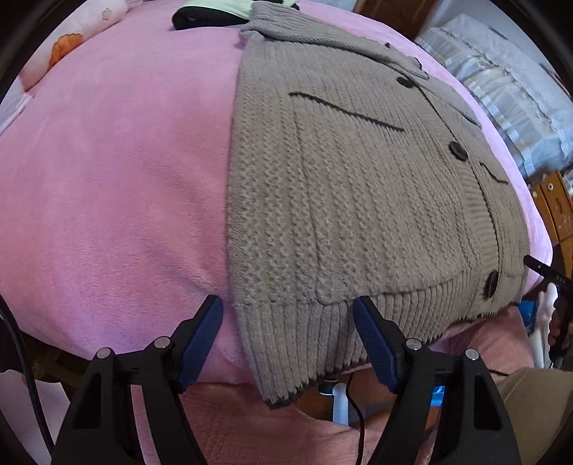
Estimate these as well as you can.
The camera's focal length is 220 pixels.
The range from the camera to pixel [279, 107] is 5.8 inches.
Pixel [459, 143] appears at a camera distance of 7.8 inches.
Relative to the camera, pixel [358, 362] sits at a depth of 4.5 inches.
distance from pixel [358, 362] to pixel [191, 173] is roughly 6.0 inches
